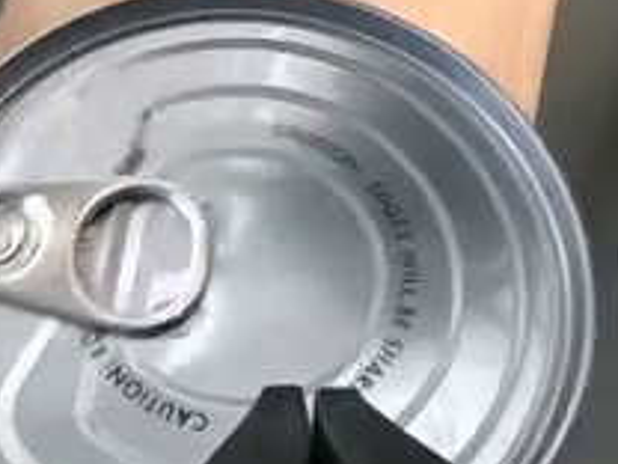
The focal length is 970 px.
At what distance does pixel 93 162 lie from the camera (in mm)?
124

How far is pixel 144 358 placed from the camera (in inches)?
4.42

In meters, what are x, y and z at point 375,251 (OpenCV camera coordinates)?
(0.008, 0.002, 0.122)

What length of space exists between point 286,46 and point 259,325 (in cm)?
4.0

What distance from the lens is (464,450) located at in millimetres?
113

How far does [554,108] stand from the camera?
0.411 meters

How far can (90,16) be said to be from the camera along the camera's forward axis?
0.130 m

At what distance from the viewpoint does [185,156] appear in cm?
12.5

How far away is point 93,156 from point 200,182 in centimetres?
1.5

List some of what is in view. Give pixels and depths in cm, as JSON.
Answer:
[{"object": "silver-topped tin", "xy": [245, 287], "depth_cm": 11.8}]

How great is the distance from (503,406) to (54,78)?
0.071 metres

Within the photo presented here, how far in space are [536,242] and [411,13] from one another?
0.390 ft

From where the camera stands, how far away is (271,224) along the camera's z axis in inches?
4.80

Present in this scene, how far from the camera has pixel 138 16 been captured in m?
0.132

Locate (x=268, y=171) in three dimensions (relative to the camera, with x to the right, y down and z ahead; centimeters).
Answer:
(-0.6, -0.8, 12.5)
